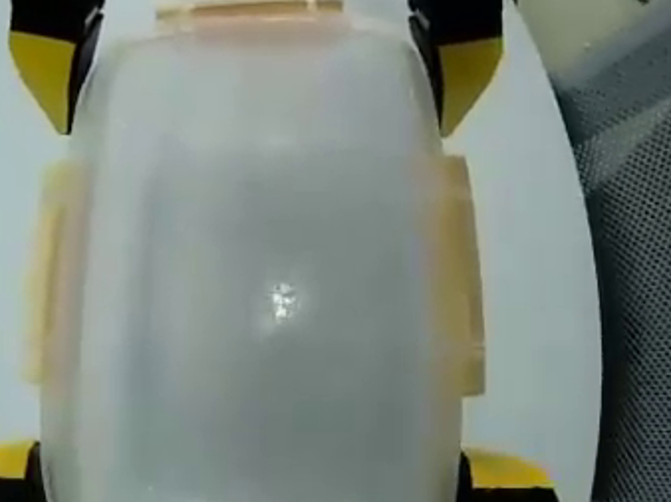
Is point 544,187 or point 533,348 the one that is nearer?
point 533,348

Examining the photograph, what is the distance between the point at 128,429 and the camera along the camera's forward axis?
0.105 meters

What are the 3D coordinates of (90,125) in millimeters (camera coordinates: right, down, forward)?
(-83, -44, 123)

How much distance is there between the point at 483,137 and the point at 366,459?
162 mm

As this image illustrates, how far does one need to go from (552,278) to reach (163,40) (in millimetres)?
195

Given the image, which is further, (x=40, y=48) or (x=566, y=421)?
(x=566, y=421)

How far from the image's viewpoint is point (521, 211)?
19.3cm

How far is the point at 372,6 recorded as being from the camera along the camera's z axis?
0.714ft

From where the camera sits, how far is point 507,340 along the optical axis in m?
0.176

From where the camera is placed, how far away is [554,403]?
0.172 metres

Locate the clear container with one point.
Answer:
[251,304]

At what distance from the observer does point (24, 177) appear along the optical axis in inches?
6.77

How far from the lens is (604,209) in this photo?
0.701ft

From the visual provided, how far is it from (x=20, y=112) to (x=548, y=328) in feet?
0.991

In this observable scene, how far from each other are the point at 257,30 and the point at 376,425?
12.9 cm

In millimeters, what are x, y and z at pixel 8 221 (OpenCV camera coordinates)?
(-163, -16, 165)

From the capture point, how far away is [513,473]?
3.48 inches

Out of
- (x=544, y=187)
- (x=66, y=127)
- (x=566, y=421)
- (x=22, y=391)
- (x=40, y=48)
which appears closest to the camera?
(x=40, y=48)
